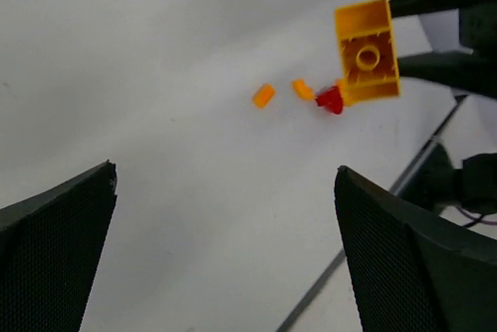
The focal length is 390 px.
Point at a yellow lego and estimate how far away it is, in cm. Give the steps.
Position in the image: (363, 23)
Edges: (359, 3), (372, 98)
Size in pixels = √((372 - 359)² + (98 - 3)²) = 96 px
Actual size ≈ 5.9 cm
Depth = focal length · actual size / size in pixels = 390 · 5.9 / 96 = 24.0 cm
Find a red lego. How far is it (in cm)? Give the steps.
Position in the image: (330, 100)
Edges: (325, 89), (333, 113)
Size in pixels = √((333 - 325)² + (113 - 89)²) = 25 px
Actual size ≈ 3.7 cm
Depth = focal length · actual size / size in pixels = 390 · 3.7 / 25 = 57.7 cm
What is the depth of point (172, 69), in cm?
44.7
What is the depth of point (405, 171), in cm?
67.6
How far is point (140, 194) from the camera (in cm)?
40.0
